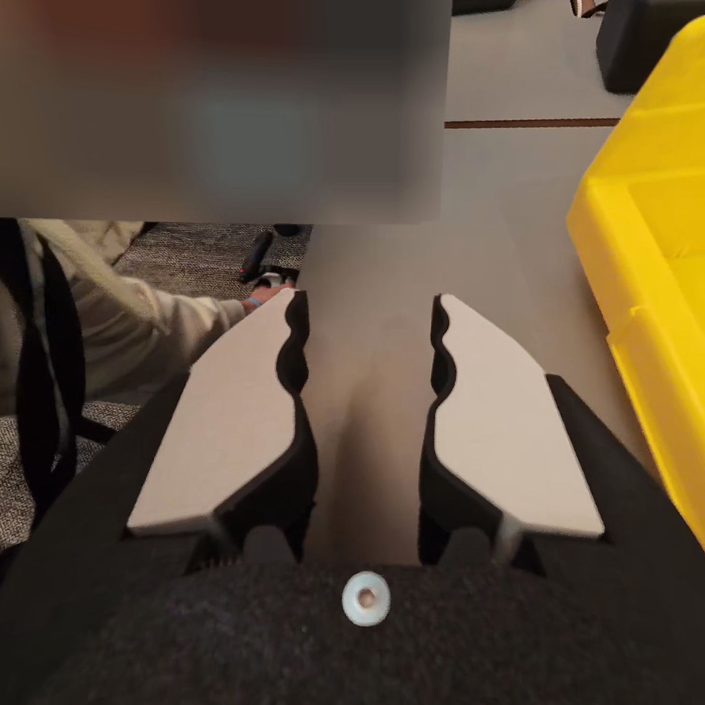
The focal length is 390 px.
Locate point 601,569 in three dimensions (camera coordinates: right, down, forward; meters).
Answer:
(0.036, 0.031, 0.056)

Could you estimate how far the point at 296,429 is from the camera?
0.256 feet

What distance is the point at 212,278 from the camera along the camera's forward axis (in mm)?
1129

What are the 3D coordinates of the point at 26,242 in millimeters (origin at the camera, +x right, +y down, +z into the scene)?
(-174, -60, 216)

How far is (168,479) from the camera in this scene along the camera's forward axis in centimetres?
7.0

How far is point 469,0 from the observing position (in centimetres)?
33.8

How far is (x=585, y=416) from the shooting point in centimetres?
7.9

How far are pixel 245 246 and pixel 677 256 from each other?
1130 millimetres

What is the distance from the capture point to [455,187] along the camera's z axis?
231 mm

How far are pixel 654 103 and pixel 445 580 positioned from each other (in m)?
0.162

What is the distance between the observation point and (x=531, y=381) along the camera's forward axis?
0.088m

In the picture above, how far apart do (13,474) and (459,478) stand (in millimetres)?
1238

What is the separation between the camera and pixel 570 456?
0.071 metres

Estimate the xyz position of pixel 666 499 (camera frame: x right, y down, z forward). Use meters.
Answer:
(0.053, 0.024, 0.064)

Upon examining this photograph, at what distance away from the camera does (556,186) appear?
220 mm

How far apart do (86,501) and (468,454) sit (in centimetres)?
6.5

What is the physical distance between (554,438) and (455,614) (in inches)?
1.58
